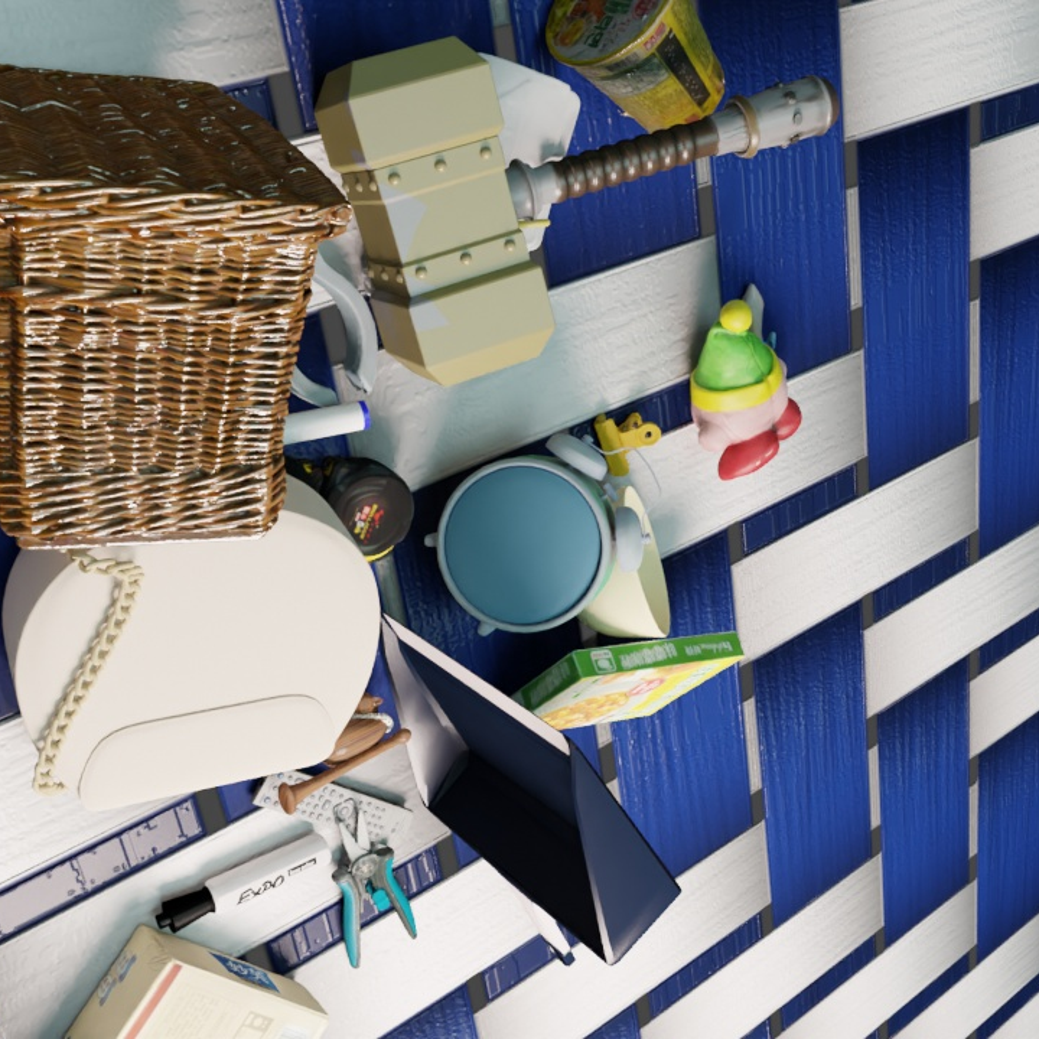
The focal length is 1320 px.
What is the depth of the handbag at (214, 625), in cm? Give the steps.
Edge pixels: (12, 682), (379, 599)
Real span across the line of sight: about 22.4 cm
Span in pixels = sqrt((379 - 12)^2 + (682 - 599)^2) = 376 px
Depth = focal length * real span / span in pixels = 1320 * 22.4 / 376 = 78.6 cm
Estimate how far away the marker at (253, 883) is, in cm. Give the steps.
Edge pixels: (156, 923), (328, 846)
Real span across the line of sight: about 13.1 cm
Span in pixels = sqrt((328 - 156)^2 + (923 - 846)^2) = 188 px
Depth = focal length * real span / span in pixels = 1320 * 13.1 / 188 = 92.0 cm
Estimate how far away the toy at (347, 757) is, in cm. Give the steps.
Edge pixels: (281, 807), (406, 729)
Real span across the line of sight: about 10.3 cm
Span in pixels = sqrt((406 - 281)^2 + (807 - 729)^2) = 147 px
Depth = focal length * real span / span in pixels = 1320 * 10.3 / 147 = 92.5 cm
